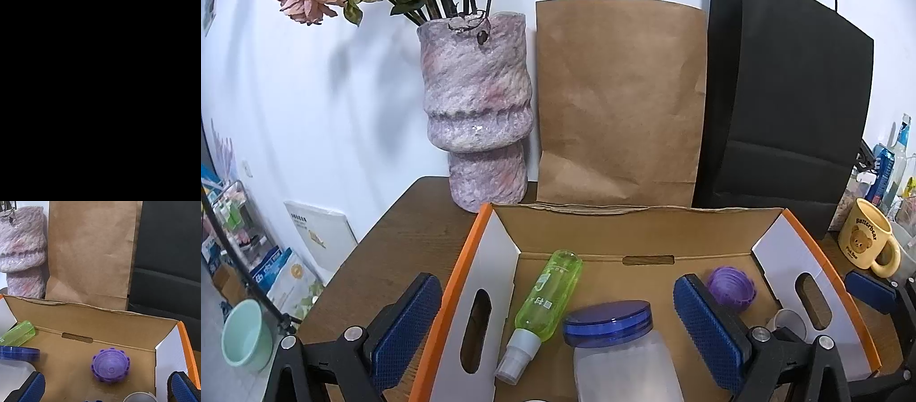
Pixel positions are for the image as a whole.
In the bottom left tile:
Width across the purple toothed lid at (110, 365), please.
Somewhere near 5.1 cm.
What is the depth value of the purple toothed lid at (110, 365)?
The camera is 21.4 cm from the purple toothed lid at (110, 365).
